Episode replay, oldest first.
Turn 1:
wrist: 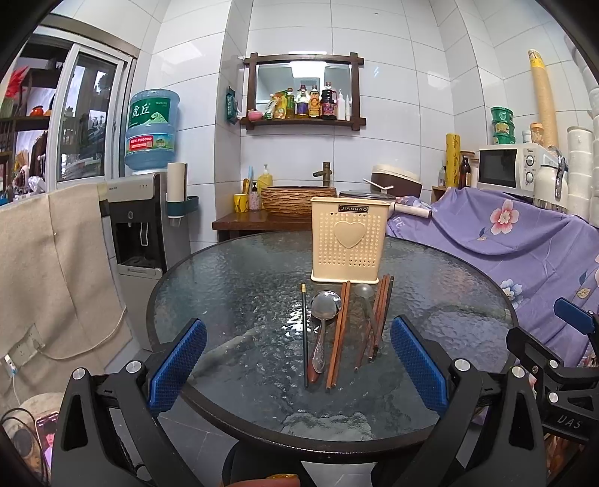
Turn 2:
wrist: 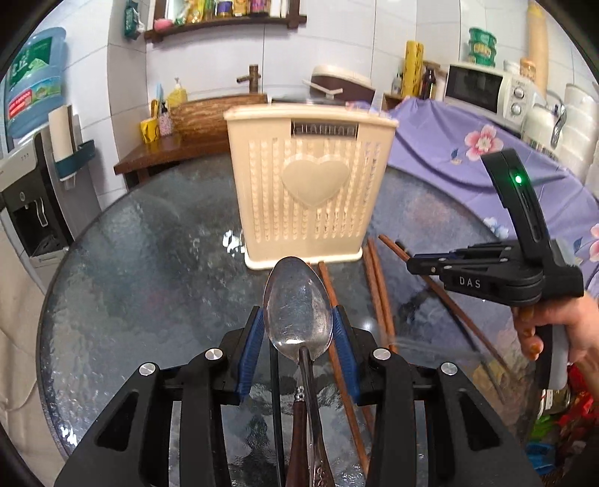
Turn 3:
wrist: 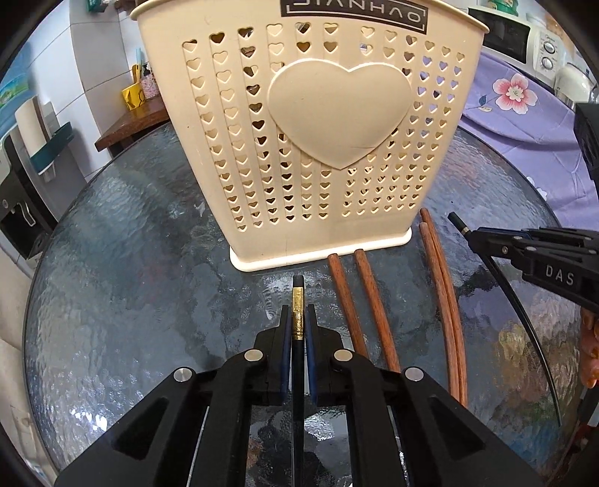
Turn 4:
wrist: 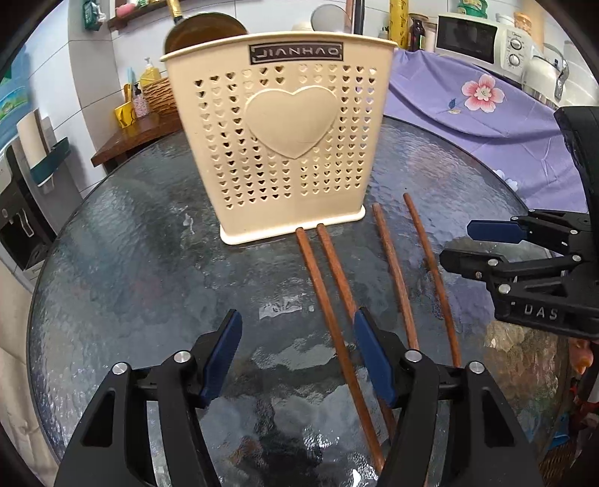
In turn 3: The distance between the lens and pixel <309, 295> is 14.0cm.
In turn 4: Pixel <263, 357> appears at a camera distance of 13.3cm.
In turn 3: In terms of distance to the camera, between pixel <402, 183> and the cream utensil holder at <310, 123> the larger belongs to pixel <402, 183>.
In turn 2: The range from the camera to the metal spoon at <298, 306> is 11.8cm.
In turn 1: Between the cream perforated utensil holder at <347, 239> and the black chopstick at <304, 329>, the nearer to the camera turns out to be the black chopstick.
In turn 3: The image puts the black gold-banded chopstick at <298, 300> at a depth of 12.4cm.
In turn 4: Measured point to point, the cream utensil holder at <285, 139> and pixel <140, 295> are 17.1cm apart.
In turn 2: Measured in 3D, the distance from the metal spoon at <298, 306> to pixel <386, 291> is 13.5cm.
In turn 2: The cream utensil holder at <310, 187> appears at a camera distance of 18.8cm.
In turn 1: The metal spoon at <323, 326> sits 29.6cm from the camera.
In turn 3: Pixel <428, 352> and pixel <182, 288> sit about 16.6cm from each other.
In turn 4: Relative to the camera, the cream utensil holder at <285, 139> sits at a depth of 13.1cm.
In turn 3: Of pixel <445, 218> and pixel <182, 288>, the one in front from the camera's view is pixel <182, 288>.
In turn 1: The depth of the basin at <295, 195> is 99.8cm.
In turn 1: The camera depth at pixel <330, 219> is 39.9cm.
